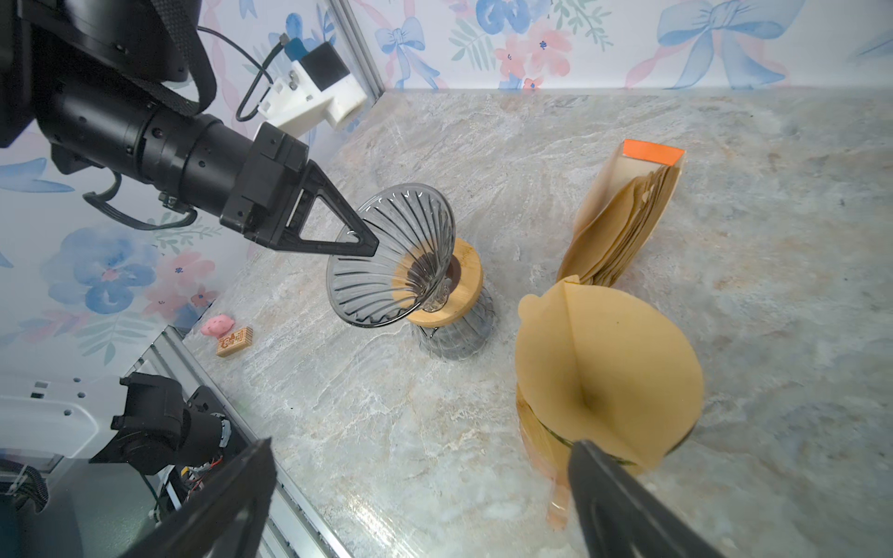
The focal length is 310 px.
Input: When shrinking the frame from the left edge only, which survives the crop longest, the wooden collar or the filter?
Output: the filter
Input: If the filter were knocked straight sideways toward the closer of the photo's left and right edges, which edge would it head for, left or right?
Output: right
